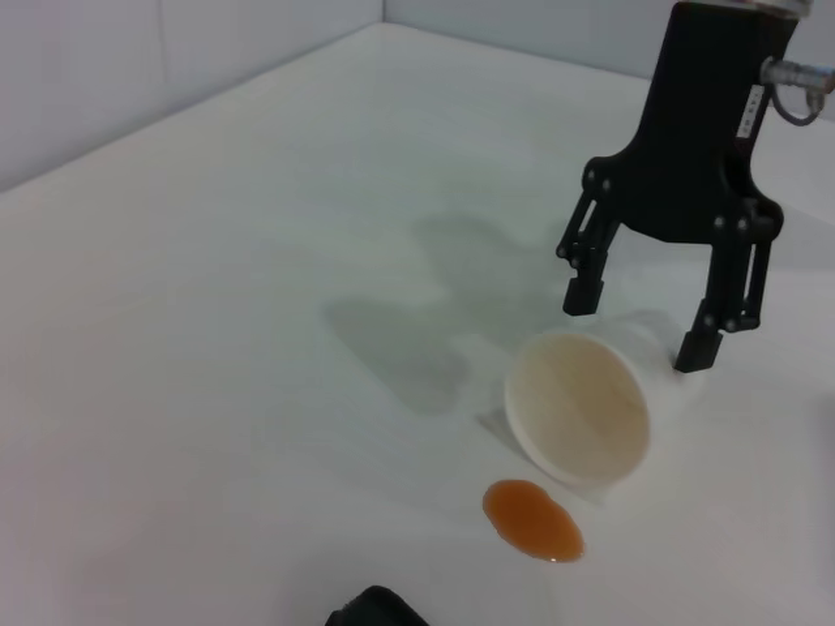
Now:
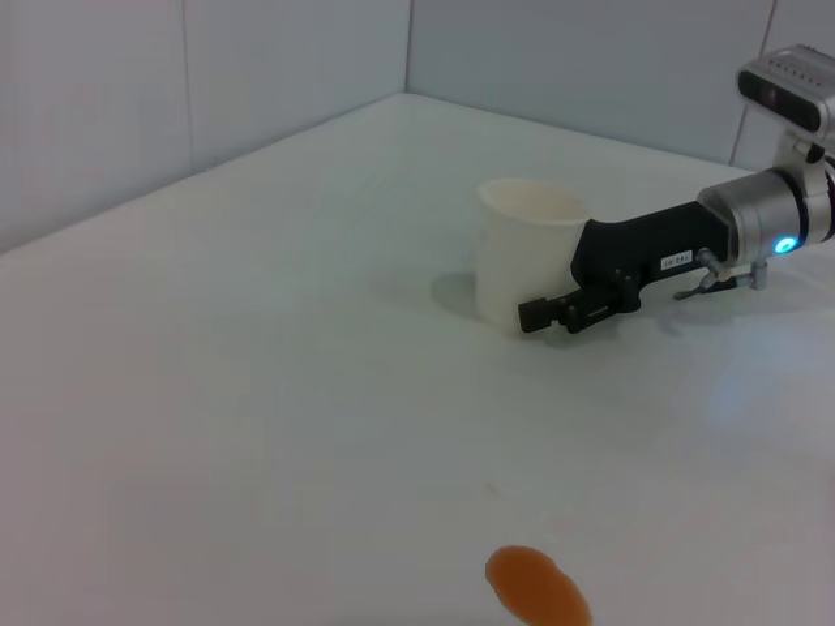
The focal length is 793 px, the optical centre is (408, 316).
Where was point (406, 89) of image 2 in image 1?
[385, 18]
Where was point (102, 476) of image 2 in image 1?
[102, 424]
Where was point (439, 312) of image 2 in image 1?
[426, 251]
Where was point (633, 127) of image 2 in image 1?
[615, 54]
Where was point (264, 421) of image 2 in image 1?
[258, 366]
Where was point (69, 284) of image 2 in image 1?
[52, 232]
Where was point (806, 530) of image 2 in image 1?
[788, 454]
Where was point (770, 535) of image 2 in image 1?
[753, 460]
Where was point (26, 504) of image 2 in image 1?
[28, 454]
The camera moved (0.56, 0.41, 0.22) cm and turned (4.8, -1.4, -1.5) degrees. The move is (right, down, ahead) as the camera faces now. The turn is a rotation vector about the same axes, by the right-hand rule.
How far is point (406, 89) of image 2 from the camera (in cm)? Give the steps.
Match in image 1: (385, 18)
Lens distortion: small
With the camera's turn undone = (385, 18) rotated by (-4.8, 1.4, 1.5) degrees = (411, 92)
Disparity in x = 411 - 406 = 5 px, too small to triangulate
Depth by eye ~ 98.0 cm
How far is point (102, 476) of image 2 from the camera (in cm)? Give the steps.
Match in image 1: (102, 424)
Lens distortion: small
With the camera's turn undone = (102, 424) rotated by (-4.8, 1.4, 1.5) degrees = (116, 483)
Disparity in x = 116 - 102 = 14 px
Pixels from centre = 116 - 408 = -292 px
Depth = (focal length * move right - pixels from centre * move ahead) / disparity = (793 * 0.56 - (-292) * 0.22) / 14 = (444.08 - (-64.24)) / 14 = 508.32 / 14 = 36.3 cm
